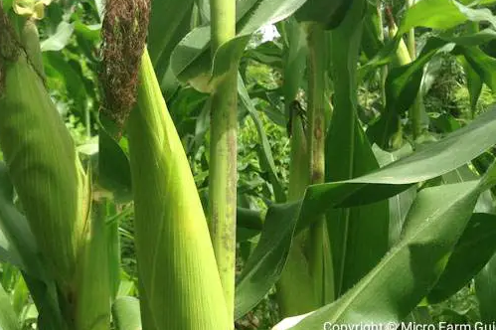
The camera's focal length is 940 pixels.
Does the width of the plant stem seen at [319, 162] exceed 40 millimetres? Reply YES or NO.
Answer:
NO
